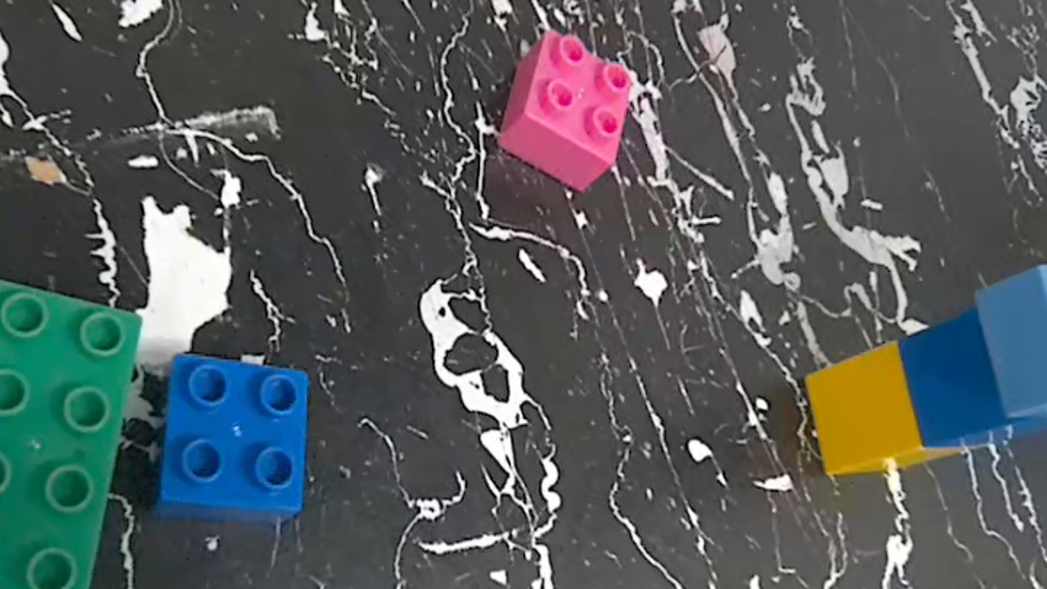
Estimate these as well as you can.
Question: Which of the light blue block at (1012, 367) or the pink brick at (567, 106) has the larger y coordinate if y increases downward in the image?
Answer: the light blue block

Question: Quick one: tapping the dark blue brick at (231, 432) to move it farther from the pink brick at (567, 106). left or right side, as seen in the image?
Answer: right

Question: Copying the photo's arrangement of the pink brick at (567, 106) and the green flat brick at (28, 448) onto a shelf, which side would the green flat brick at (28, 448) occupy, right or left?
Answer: left

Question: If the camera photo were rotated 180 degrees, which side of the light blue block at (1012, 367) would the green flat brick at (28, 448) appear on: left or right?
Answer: right

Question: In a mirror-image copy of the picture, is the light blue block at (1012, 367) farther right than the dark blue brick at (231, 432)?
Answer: no

